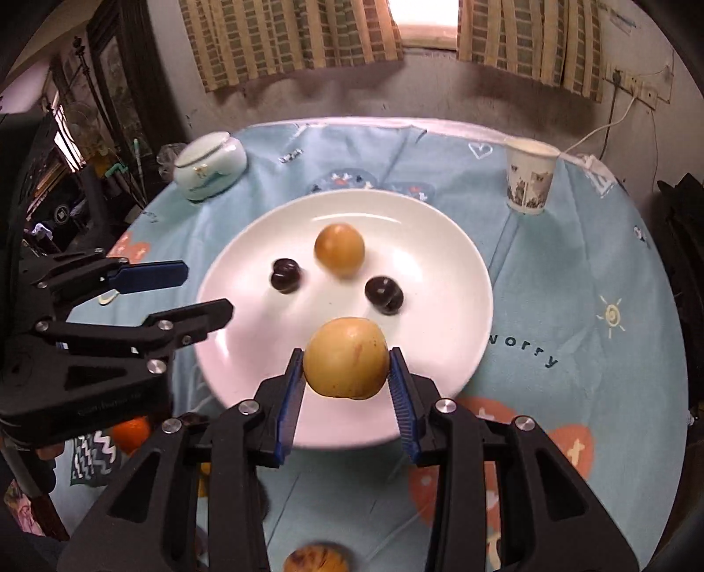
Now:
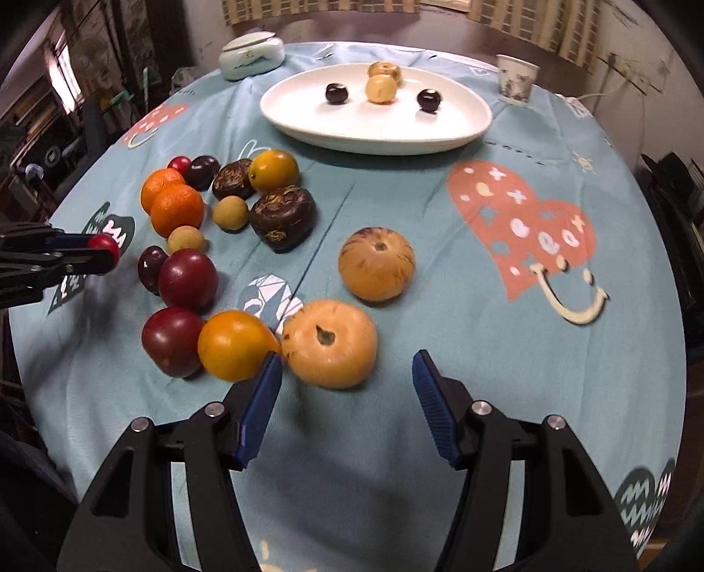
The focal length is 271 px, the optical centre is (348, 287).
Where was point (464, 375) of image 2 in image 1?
out of view
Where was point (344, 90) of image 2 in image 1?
[294, 272]
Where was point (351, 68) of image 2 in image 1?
[310, 204]
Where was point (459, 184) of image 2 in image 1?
hidden
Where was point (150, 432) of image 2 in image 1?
on the gripper
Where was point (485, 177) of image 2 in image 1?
hidden
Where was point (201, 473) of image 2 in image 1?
on the gripper
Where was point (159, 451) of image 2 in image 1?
on the gripper
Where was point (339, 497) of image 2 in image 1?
out of view
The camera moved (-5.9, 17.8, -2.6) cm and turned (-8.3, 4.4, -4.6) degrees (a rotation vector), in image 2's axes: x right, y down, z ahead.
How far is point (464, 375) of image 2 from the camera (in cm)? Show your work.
Match in image 1: out of view, so can't triangulate
Estimated depth ≈ 13.2 cm
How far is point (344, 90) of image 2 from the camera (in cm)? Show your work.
Match in image 1: (294, 272)
Lens distortion: too large to triangulate
Estimated depth ≈ 25.4 cm
